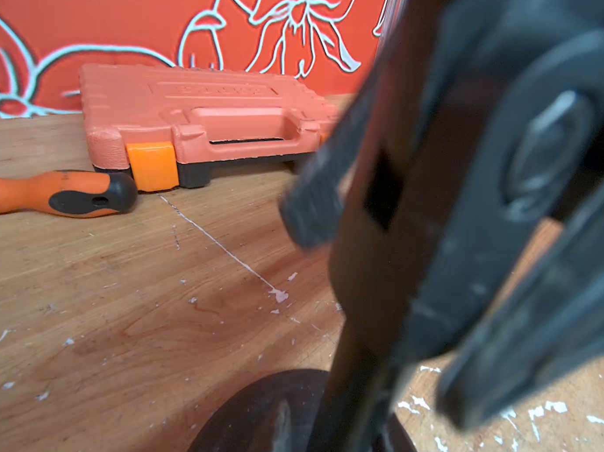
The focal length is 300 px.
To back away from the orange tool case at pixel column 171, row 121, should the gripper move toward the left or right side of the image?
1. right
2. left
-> 1. right
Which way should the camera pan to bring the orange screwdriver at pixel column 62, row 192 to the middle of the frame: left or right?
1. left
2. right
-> 1. left
